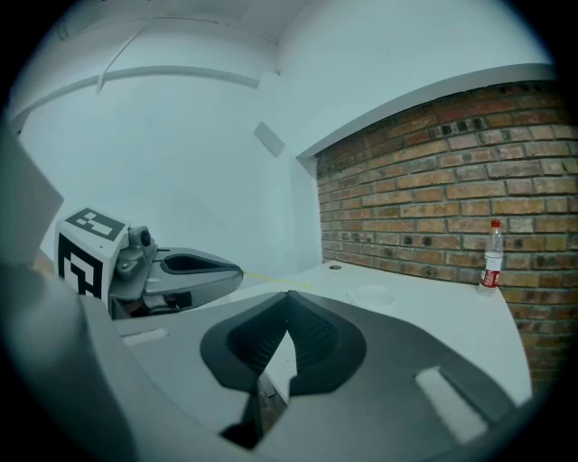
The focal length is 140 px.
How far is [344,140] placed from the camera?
2.115 ft

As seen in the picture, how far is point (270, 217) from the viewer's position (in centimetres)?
83.4

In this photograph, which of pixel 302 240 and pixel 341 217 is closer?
pixel 341 217

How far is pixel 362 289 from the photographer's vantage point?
0.300 metres

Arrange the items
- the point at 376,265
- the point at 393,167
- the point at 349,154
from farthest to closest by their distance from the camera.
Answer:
the point at 349,154
the point at 376,265
the point at 393,167

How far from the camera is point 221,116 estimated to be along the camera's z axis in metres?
0.675

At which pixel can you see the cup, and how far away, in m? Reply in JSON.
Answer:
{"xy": [372, 295], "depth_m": 0.282}

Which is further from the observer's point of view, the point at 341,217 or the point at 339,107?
the point at 341,217

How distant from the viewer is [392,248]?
1.660 feet

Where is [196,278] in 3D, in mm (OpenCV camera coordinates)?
(-92, 49, 115)

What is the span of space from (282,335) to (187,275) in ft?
0.345

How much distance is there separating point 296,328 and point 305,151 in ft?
2.735

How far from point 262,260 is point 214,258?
0.667m

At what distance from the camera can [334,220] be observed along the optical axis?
0.775m

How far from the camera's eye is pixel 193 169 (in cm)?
62.0

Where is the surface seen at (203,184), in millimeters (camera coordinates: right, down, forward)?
(-468, -242, 653)

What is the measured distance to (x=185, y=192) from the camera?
606 mm

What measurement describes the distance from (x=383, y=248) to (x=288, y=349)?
1.815 ft
